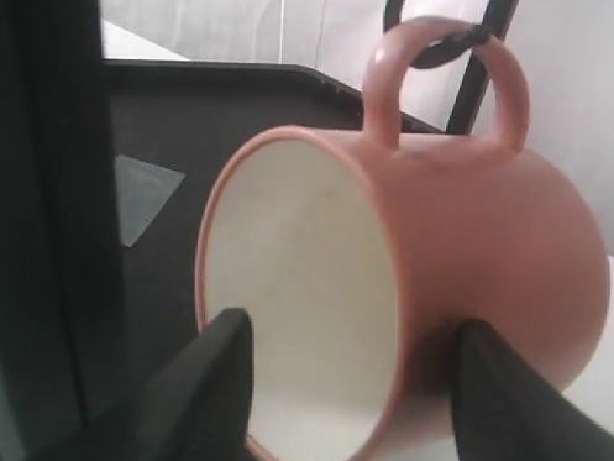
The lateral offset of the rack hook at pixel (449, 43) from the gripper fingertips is two centimetres to the right.
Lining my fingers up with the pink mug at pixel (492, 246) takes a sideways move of three centimetres to the right.
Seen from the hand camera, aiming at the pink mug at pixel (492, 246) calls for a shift up.
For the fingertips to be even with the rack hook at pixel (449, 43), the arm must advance four centimetres.
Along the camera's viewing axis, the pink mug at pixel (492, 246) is thirteen centimetres out.
